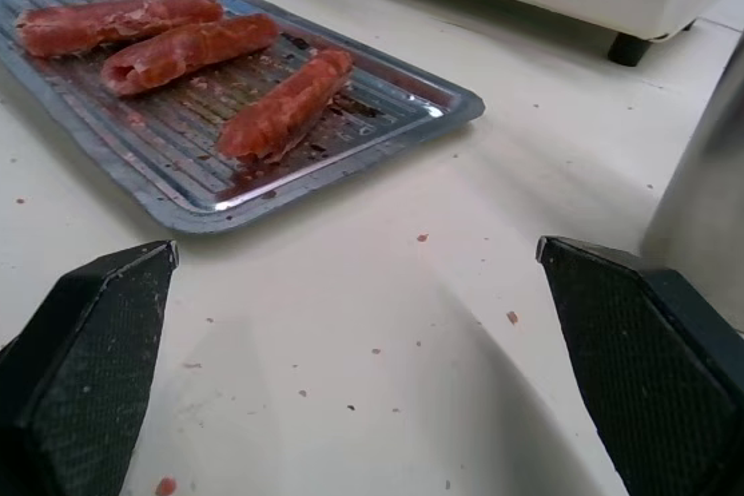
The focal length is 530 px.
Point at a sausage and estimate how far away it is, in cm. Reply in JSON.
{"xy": [151, 63], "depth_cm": 19.5}
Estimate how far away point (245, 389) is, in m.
0.104
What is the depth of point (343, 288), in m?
0.131
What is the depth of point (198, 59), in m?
0.214
